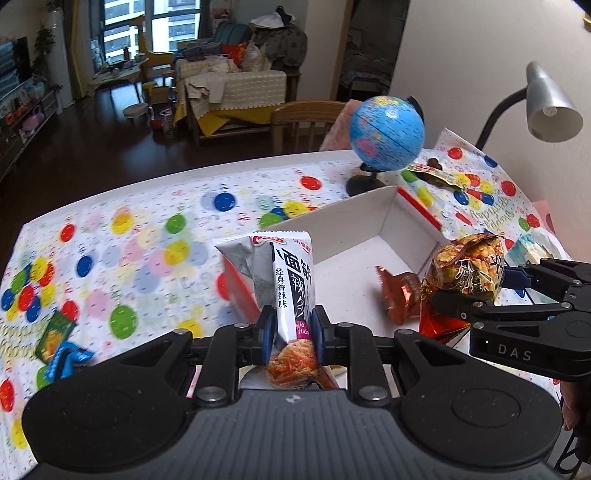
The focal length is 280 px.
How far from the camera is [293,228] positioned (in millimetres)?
326

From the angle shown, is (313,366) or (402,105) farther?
(402,105)

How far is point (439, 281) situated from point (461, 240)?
3.7cm

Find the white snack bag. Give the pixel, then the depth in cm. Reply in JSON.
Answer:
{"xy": [286, 273], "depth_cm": 13.8}

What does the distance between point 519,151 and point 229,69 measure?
1.914 m

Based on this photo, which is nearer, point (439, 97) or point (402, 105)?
point (402, 105)

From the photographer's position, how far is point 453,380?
0.190ft

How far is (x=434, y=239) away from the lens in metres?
0.361

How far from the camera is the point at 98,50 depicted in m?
2.761

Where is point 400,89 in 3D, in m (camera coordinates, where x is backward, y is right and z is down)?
(-1.009, 0.475, -0.688)

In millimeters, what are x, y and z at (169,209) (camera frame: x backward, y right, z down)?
(-461, -222, -67)

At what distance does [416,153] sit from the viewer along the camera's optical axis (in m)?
0.420

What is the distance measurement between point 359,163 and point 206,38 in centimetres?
429.4

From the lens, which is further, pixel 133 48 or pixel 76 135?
pixel 133 48

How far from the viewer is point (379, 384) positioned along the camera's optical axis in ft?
0.204

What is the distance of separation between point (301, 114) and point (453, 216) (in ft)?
1.877

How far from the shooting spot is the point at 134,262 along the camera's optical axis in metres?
0.380

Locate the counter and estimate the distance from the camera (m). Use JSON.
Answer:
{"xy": [147, 228], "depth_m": 0.427}

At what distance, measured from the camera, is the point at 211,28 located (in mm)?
3223
